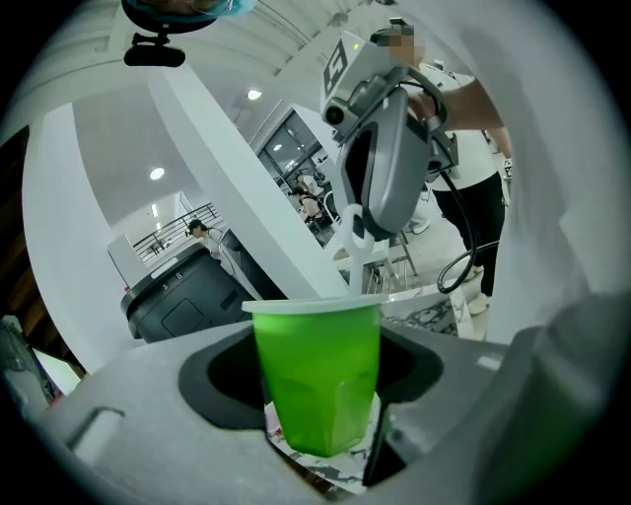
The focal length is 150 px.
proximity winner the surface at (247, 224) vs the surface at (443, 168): The surface at (443, 168)
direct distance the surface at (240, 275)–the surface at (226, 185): 84.2 centimetres
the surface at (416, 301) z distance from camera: 33.0 centimetres
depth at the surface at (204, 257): 63.4 centimetres
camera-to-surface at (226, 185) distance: 49.4 centimetres
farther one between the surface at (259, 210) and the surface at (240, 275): The surface at (240, 275)
